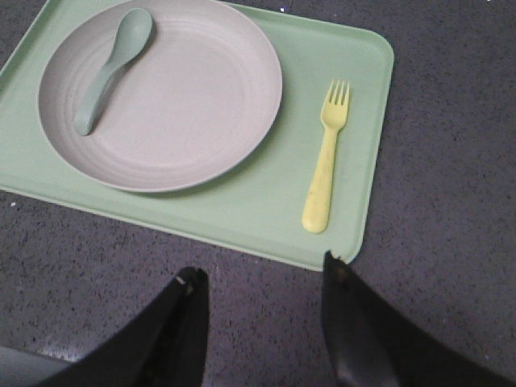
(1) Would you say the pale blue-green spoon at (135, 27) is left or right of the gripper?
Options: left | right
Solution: left
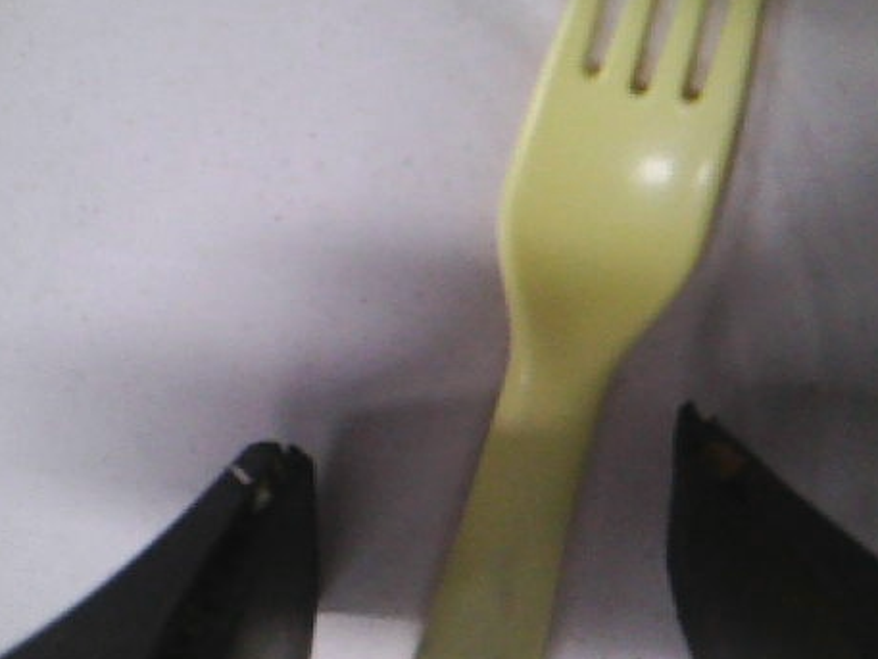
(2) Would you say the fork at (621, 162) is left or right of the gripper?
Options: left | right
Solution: right
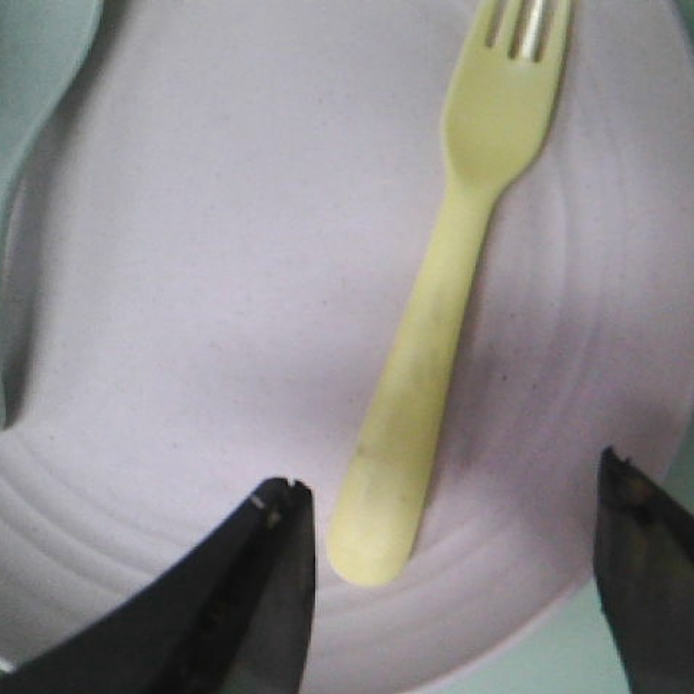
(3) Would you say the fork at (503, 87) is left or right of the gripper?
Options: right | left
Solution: right
